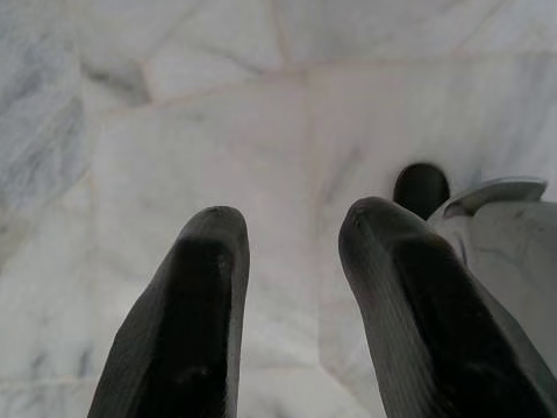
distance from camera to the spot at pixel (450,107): 64 centimetres.
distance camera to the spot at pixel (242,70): 66 centimetres.
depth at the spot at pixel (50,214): 71 centimetres.
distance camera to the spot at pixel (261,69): 66 centimetres.
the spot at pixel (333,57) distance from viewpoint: 65 centimetres.
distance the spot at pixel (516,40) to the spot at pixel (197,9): 43 centimetres.
